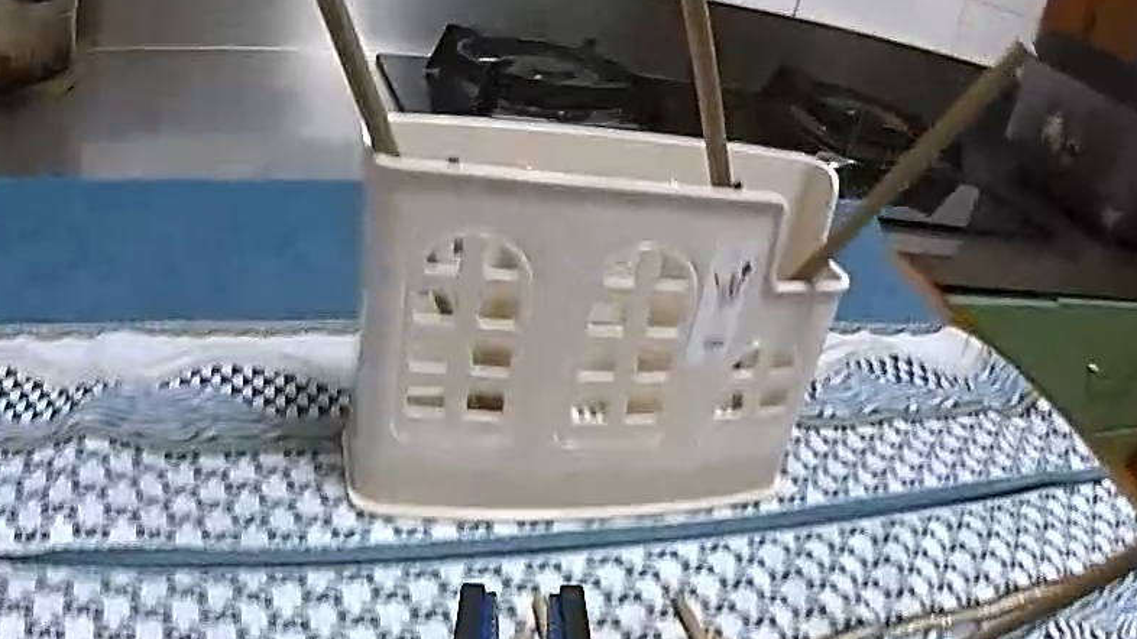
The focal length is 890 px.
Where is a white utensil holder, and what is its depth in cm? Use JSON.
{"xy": [590, 330], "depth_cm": 31.8}
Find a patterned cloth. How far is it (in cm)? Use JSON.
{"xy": [84, 584], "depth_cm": 28.8}
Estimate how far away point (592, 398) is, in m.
0.334
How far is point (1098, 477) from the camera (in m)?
0.452
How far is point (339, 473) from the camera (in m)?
0.367
